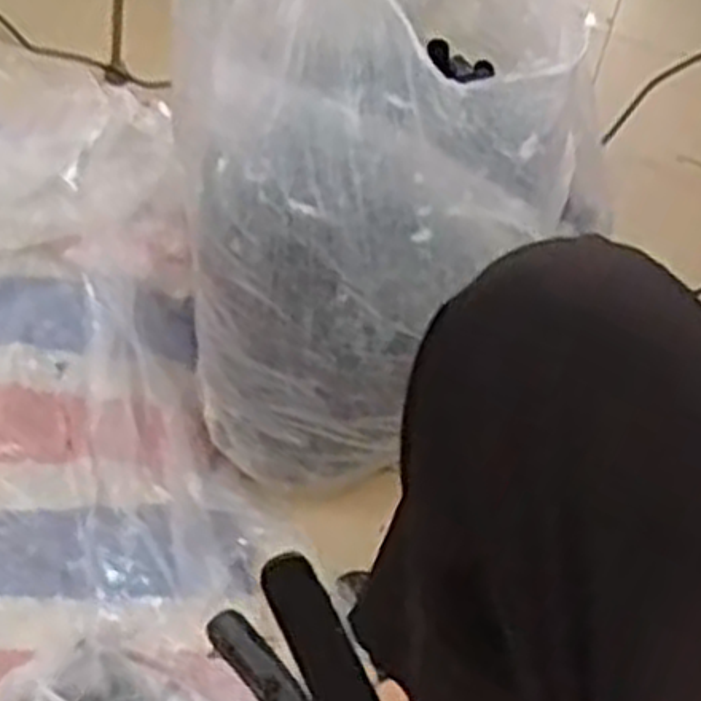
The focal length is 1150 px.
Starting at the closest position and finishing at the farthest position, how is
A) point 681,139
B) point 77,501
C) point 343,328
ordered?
point 343,328 < point 77,501 < point 681,139

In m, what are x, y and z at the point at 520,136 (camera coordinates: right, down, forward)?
(0.100, -0.125, 0.682)

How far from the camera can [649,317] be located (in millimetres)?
407

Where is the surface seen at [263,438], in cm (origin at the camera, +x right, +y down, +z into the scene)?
(-6.4, 6.5, 84.6)

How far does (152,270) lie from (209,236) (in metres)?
0.20

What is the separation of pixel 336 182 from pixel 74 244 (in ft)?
1.29

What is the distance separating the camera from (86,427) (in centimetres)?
88.4

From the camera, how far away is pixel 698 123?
3.874ft

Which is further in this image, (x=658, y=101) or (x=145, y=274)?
(x=658, y=101)

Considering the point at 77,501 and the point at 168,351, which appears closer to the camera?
the point at 77,501

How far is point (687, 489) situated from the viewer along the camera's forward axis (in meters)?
0.40

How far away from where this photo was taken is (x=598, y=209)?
34.06 inches

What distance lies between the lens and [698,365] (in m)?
0.40

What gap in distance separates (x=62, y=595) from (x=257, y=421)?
7.29 inches

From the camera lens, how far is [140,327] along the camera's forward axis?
0.91 meters

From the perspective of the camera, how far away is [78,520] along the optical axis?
0.84 metres

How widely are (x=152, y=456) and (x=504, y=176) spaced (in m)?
0.34

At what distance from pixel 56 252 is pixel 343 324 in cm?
35.0

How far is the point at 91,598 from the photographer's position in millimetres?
806

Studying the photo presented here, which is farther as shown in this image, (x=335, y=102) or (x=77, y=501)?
(x=77, y=501)

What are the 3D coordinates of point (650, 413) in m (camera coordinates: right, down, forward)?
(0.106, 0.022, 0.404)

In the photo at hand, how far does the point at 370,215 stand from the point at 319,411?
6.92 inches

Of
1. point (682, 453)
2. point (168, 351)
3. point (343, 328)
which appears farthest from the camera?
point (168, 351)
